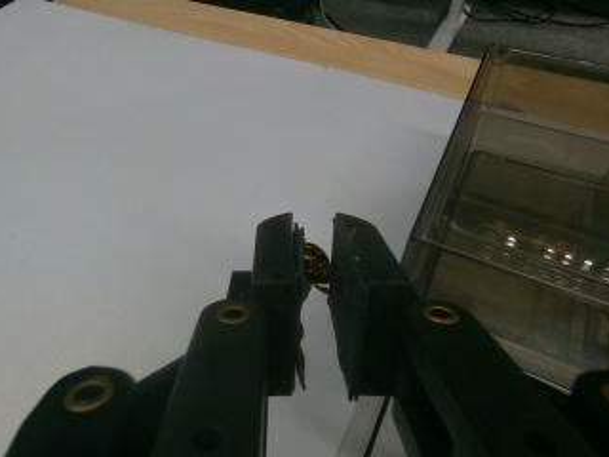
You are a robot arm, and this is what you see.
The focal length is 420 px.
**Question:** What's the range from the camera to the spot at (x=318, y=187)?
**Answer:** 29.3 cm

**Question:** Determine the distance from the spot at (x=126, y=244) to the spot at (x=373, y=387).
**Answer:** 22.5 cm

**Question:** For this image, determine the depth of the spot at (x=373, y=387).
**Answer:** 8.1 cm

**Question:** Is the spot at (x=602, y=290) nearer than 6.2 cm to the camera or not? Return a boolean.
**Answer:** False

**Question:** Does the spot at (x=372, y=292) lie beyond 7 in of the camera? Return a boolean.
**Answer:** False

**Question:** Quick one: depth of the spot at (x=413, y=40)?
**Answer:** 169.8 cm

